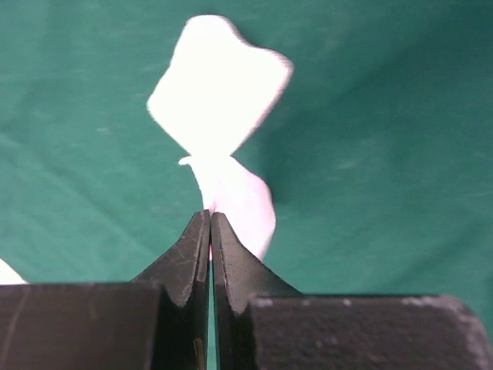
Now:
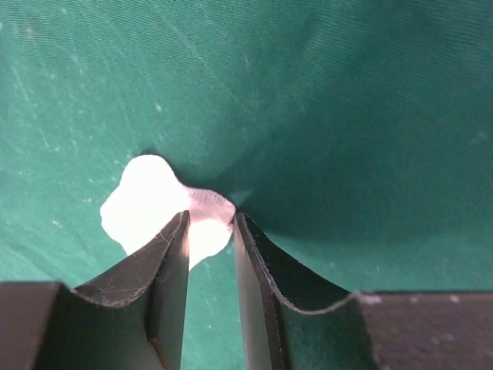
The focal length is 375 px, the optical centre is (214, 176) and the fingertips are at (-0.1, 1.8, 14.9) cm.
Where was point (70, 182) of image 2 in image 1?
[124, 75]
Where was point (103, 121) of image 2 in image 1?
out of view
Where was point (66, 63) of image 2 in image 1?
out of view
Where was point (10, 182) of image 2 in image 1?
[64, 88]
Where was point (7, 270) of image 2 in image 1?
[44, 210]
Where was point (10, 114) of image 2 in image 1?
out of view
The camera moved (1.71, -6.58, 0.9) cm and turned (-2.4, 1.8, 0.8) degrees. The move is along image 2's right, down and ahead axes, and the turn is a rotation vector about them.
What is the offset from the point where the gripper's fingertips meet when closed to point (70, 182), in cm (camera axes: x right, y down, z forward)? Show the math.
Match in image 1: (124, 75)
Lens distortion: small
Without the rotation = (124, 75) rotated by (2.4, -1.8, -0.8) degrees = (109, 58)
Parallax in y = 58 - 182 = -124 px
Pixels from centre = 58 - 176 = -118 px
Depth = (focal length · move down - pixels from centre · move ahead) / parallax = (375 · (-6.58) - (-118) · 0.9) / (-124) = (-2467.5 - (-106.2)) / (-124) = -2361.3 / (-124) = 19.0 cm
Right of the camera = (x - centre x) · depth / focal length = (70 - 214) · 19.0 / 375 = -7.3 cm
Down from the camera = (y - centre y) · depth / focal length = (182 - 176) · 19.0 / 375 = 0.3 cm
Offset = (right, down, depth) - fingertips = (-7.3, 0.3, 19.0) - (-0.1, 1.8, 14.9) = (-7.2, -1.5, 4.1) cm
Would the fingertips close on that exact spot? no
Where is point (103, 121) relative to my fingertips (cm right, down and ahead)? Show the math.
Match in image 1: out of view, so can't triangulate
Estimated depth ≈ 15.0 cm
Right of the camera = (x - centre x) · depth / focal length = (103 - 214) · 15.0 / 375 = -4.4 cm
Down from the camera = (y - centre y) · depth / focal length = (121 - 176) · 15.0 / 375 = -2.2 cm
Offset = (right, down, depth) - fingertips = (-4.4, -2.2, 15.0) - (-0.1, 1.8, 14.9) = (-4.3, -4.0, 0.1) cm
Would the fingertips close on that exact spot? no
